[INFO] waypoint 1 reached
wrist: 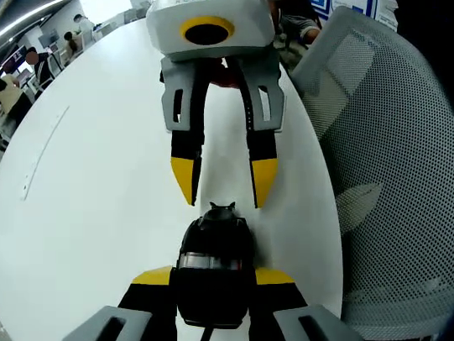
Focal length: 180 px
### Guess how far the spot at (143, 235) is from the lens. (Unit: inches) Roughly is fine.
7 in, roughly.

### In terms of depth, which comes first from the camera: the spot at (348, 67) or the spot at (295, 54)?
The spot at (348, 67) is closest.

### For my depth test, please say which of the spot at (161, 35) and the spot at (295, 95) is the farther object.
The spot at (295, 95), it's more distant.

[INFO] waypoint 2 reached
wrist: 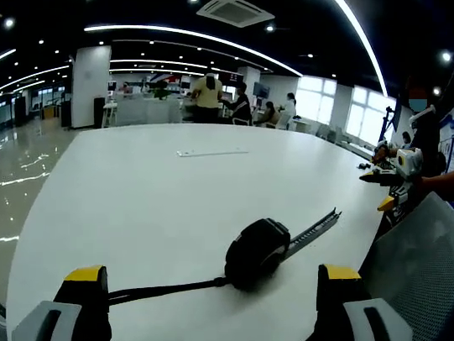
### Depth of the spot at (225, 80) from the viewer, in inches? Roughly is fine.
I'd say 233 in.

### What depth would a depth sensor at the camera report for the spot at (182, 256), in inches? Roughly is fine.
Close to 9 in.

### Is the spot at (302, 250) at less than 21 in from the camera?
yes

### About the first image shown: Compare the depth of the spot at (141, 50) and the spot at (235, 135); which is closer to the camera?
The spot at (235, 135) sits closer.

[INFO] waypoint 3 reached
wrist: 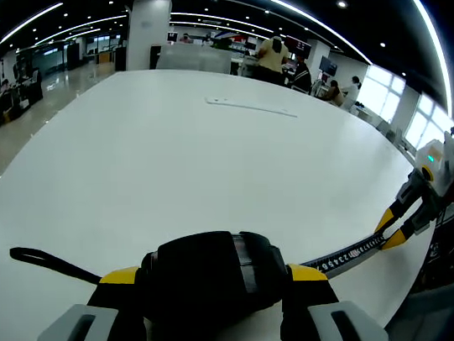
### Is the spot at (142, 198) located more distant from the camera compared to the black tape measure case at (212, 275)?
yes

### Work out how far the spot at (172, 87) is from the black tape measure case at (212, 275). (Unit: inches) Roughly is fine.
Just about 22 in.

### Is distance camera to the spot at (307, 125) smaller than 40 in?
yes

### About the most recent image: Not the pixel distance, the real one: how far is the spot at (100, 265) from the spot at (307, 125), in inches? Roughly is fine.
My estimate is 21 in.

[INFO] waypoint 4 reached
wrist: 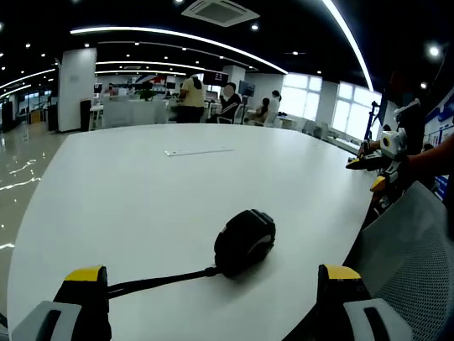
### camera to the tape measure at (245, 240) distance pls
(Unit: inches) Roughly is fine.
Close to 8 in.

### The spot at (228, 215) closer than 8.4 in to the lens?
no

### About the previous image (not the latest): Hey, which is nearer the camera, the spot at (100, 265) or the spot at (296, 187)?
The spot at (100, 265) is nearer the lens.

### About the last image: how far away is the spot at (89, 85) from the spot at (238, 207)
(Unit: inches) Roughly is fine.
About 207 in apart.

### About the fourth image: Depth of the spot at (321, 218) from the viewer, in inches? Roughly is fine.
15 in, roughly.

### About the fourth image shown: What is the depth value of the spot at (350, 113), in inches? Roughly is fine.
About 175 in from the camera.

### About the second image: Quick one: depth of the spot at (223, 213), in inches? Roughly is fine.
The depth is 13 in.

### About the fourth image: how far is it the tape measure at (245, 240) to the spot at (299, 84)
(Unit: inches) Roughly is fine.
Roughly 275 in in a straight line.

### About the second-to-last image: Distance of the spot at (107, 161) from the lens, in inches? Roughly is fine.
About 8 in from the camera.

